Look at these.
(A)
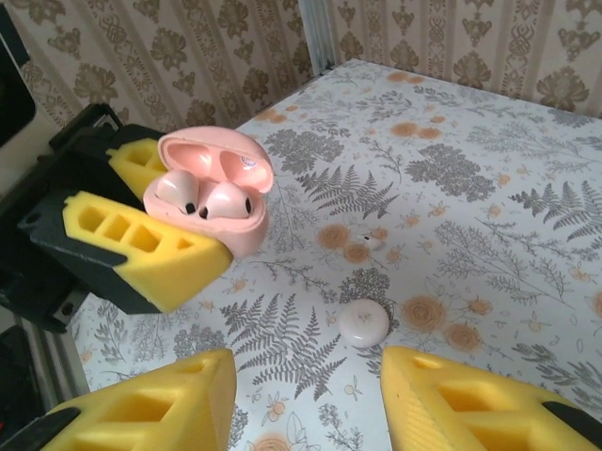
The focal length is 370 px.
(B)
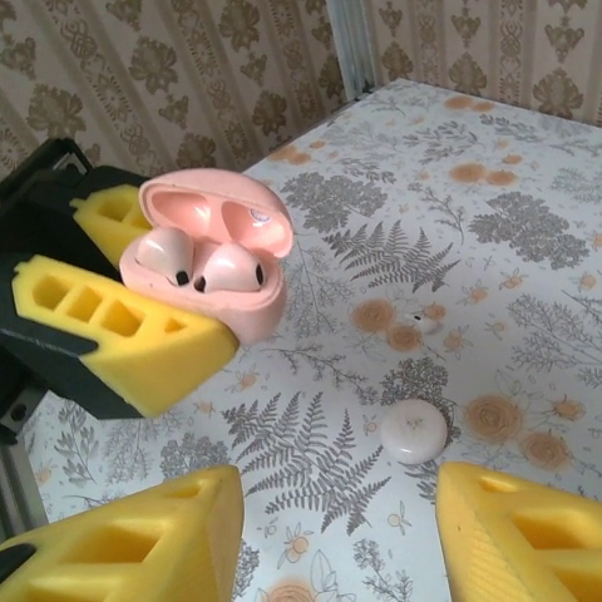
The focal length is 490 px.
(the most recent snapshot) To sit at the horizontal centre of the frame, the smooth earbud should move right.
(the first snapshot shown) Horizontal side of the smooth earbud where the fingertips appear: right
